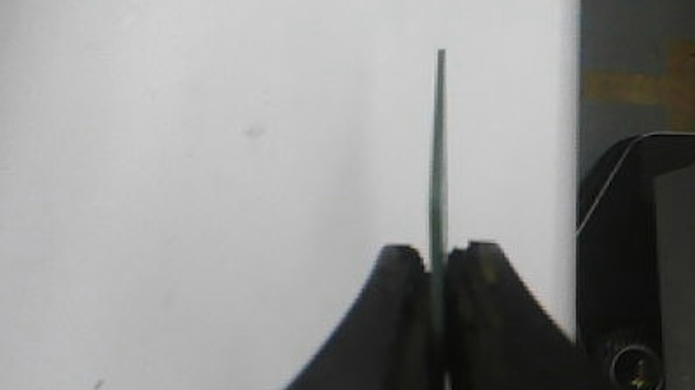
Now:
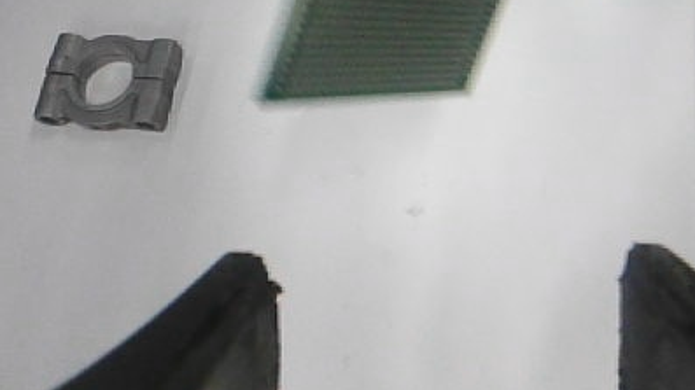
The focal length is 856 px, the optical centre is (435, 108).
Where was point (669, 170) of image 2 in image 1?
[529, 89]
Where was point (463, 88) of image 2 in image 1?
moved
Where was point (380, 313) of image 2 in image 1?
[212, 244]
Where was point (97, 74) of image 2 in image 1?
out of view
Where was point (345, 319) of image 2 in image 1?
[172, 251]
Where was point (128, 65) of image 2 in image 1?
out of view
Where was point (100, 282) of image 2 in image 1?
out of view
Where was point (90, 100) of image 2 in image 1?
out of view
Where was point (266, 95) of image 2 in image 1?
moved
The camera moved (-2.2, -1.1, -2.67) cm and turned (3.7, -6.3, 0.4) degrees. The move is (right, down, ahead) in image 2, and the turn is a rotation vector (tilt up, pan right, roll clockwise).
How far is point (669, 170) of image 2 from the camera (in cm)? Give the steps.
Match in image 1: (529, 89)
Lens distortion: small
With the camera's turn undone = (529, 89) rotated by (-3.7, 6.3, -0.4) degrees = (626, 144)
Shift in x = 626 - 669 = -43 px
Pixels from centre = 626 - 435 = 191 px
Depth = (focal length * move right - pixels from centre * move ahead) / shift = (856 * (-2.2) - 191 * (-2.67)) / (-43) = (-1883.2 - (-509.97)) / (-43) = -1373.23 / (-43) = 31.9 cm
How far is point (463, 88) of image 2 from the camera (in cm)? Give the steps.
Match in image 1: it moved, so can't triangulate
Depth by eye: about 15.9 cm
